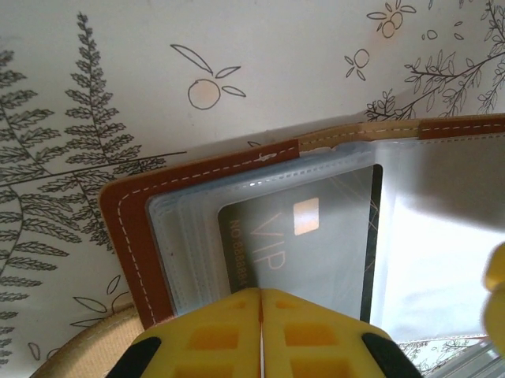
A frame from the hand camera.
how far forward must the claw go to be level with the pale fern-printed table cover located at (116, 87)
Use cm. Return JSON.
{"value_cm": 0.6}
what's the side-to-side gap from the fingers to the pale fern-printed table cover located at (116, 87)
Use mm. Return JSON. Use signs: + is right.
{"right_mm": -34}
